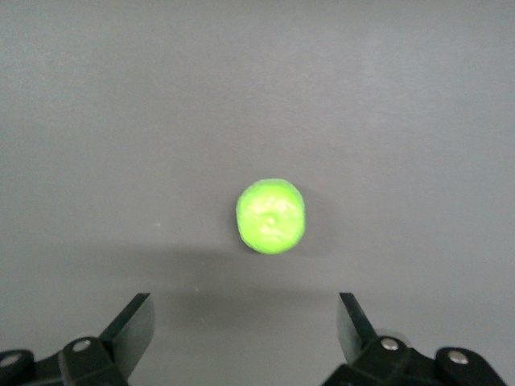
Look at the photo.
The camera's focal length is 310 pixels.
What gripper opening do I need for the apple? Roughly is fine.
63 millimetres
